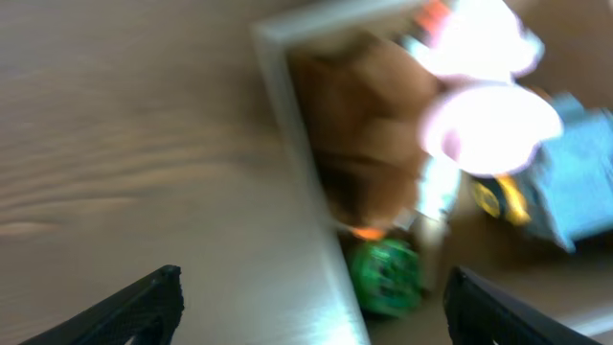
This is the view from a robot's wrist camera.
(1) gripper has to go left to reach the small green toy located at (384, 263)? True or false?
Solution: false
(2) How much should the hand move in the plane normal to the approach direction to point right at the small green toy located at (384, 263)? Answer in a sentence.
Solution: The in-plane displacement from the gripper axis to the small green toy located at (384, 263) amounts to 0.053 m right and 0.078 m down.
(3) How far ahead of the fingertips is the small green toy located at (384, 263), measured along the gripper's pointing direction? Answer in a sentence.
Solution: To be level with the small green toy located at (384, 263), the gripper must still advance 0.095 m.
